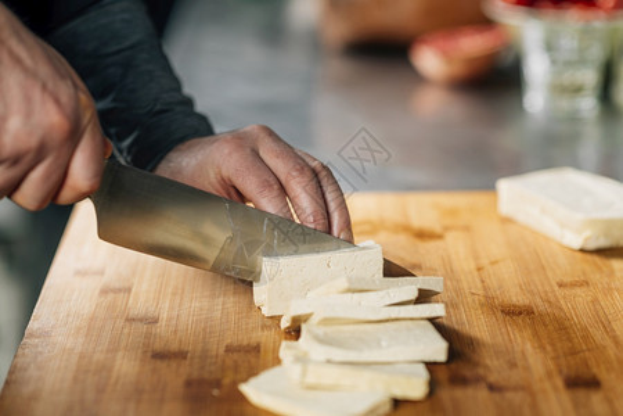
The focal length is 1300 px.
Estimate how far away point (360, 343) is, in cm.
65.5
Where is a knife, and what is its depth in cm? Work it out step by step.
Pixel: (200, 226)
Opposite edges: (92, 198), (410, 273)
Size in the image = √((410 - 92)² + (273 - 198)²) = 327 px
True size ≈ 18.1 cm
Depth = focal length · true size / size in the image = 1300 · 18.1 / 327 = 72.0 cm
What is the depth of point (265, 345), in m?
0.69
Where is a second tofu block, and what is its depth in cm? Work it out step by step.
Pixel: (312, 275)
Opposite edges: (254, 291), (381, 253)
Size in the image = √((381 - 254)² + (291 - 253)²) = 133 px
True size ≈ 7.3 cm
Depth = focal length · true size / size in the image = 1300 · 7.3 / 133 = 71.4 cm
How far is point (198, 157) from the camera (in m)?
0.77
